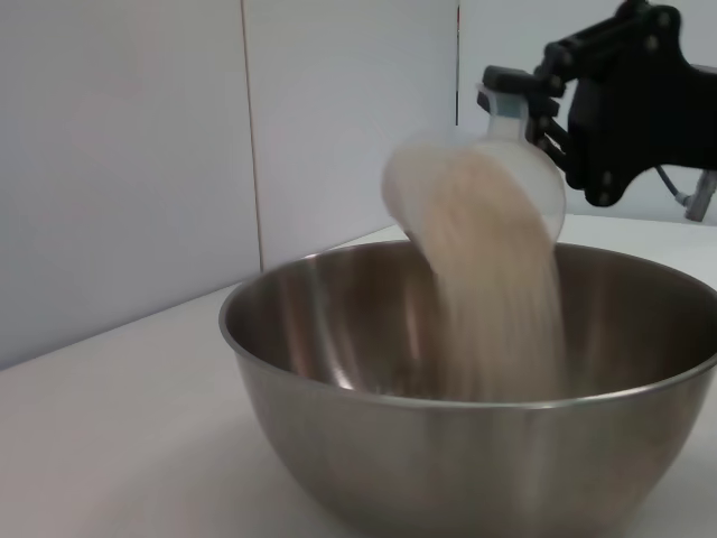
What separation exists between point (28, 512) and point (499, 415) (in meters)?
0.233

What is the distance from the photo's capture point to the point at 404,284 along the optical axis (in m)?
0.414

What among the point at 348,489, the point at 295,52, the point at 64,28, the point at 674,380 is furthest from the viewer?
the point at 295,52

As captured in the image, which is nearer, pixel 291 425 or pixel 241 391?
pixel 291 425

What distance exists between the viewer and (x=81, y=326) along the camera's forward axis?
53.0cm

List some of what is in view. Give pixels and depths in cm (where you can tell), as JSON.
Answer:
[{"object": "bowl", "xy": [426, 460], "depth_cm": 22.2}, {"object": "cup", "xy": [527, 168]}]

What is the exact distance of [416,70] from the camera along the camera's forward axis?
85.1 centimetres

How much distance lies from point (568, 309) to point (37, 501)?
0.288m

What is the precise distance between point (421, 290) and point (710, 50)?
0.549 m

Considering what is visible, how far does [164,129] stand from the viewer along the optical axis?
56.0cm

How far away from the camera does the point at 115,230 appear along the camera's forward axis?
0.540 m

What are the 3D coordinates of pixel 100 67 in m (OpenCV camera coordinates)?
(-0.184, -0.150, 0.506)

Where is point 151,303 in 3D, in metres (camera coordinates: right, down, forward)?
(-0.168, 0.027, 0.580)

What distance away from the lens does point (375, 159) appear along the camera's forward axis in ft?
2.656

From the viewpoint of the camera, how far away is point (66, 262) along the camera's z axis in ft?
1.677

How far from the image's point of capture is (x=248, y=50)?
620 millimetres

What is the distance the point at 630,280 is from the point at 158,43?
39.7 centimetres

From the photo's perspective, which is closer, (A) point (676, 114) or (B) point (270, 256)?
(A) point (676, 114)
